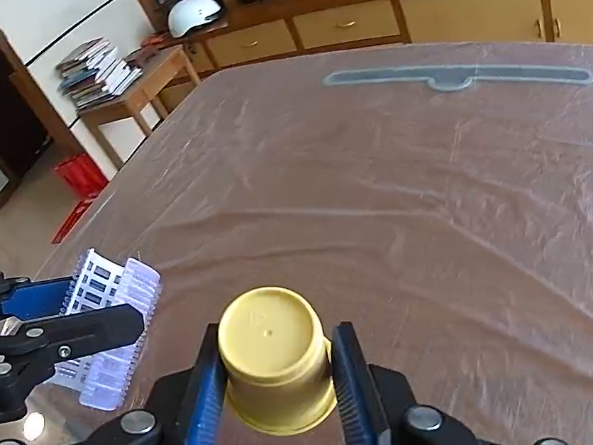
**From this photo, how wide is the small yellow cup seen at [278, 361] (centimeters)? Tell me briefly.**
2.6 centimeters wide.

**For this image, determine the depth of the small yellow cup seen at [278, 361]. (in centimeters) Tell me briefly.**
Around 10.1 centimeters.

